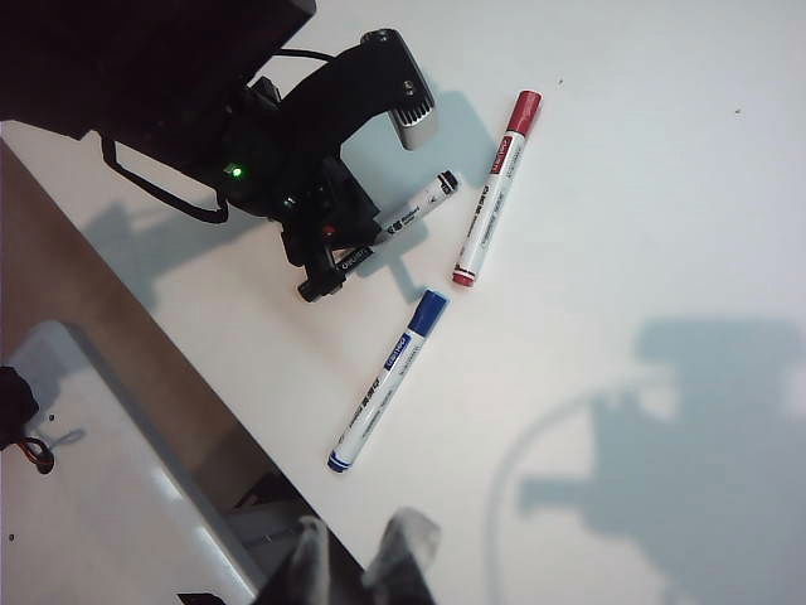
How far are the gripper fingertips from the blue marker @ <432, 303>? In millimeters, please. ~309 mm
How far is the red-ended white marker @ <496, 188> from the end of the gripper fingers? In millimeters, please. ~335 mm
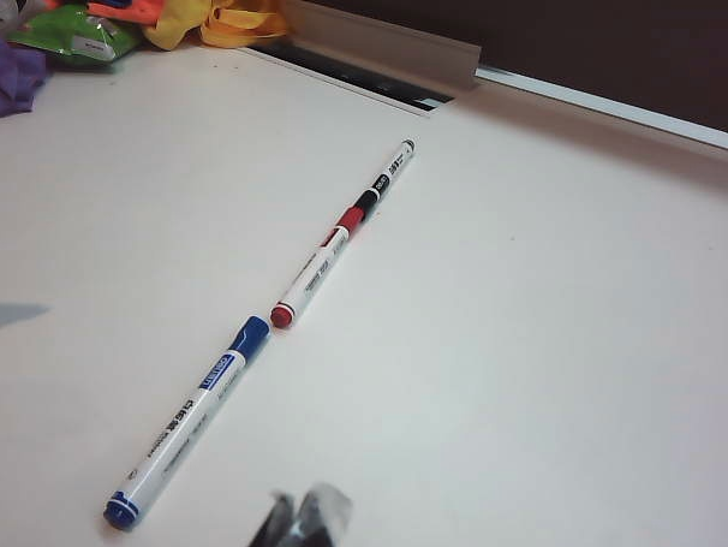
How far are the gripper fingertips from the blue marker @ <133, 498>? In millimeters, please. ~207 mm
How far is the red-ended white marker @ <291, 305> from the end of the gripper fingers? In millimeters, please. ~280 mm
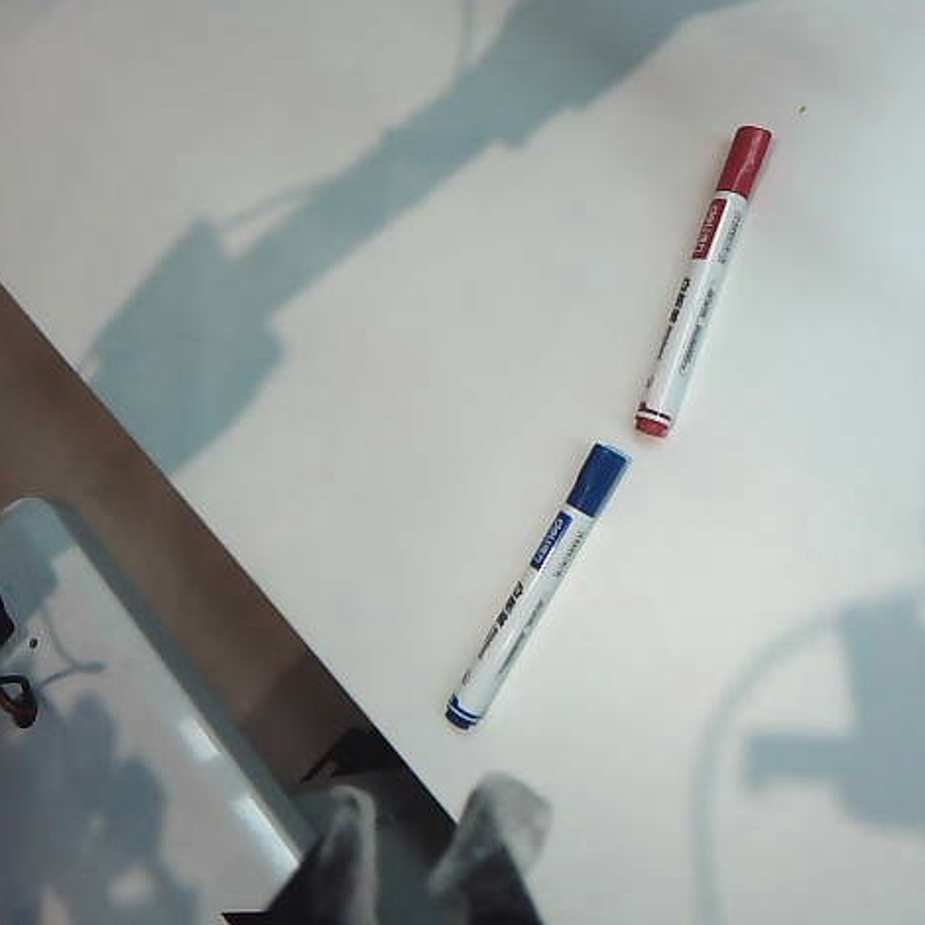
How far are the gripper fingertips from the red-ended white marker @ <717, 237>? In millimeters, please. ~347 mm
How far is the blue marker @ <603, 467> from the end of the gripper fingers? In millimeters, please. ~312 mm
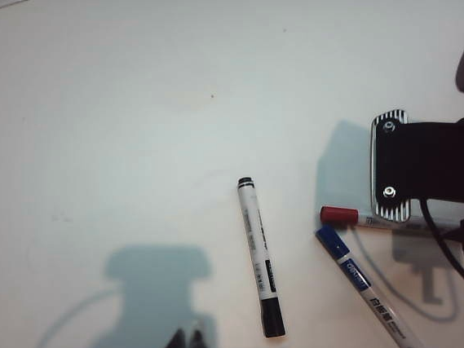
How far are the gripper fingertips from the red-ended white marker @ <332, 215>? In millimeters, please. ~269 mm
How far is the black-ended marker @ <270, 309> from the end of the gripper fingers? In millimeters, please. ~234 mm
